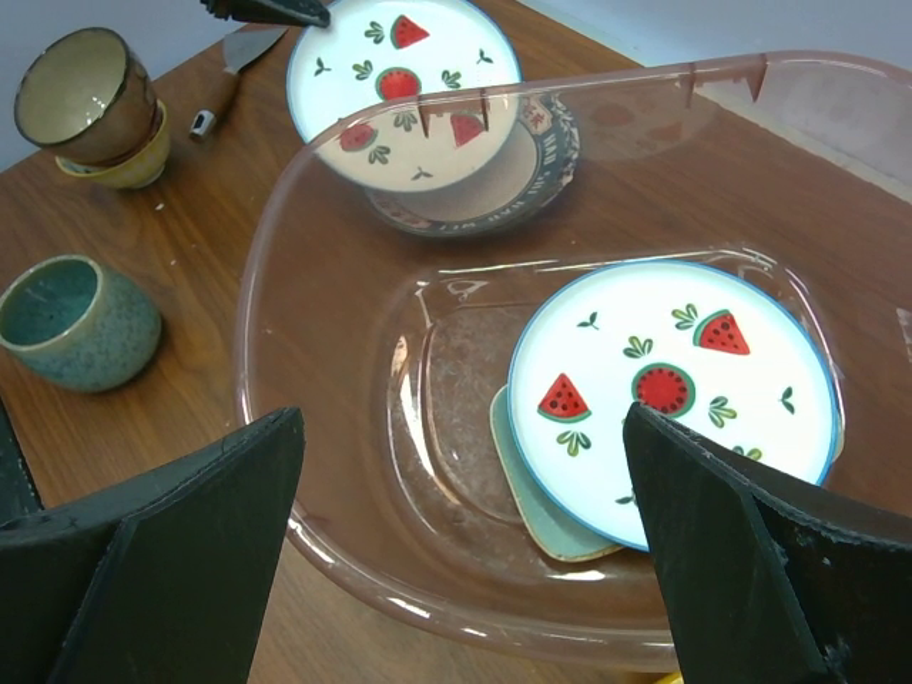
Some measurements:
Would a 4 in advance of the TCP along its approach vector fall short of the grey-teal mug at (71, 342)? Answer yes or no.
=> Yes
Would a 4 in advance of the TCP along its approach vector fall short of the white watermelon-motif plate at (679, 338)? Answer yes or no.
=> Yes
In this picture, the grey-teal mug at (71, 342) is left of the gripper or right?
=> Left
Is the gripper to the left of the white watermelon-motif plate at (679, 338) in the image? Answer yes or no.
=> Yes
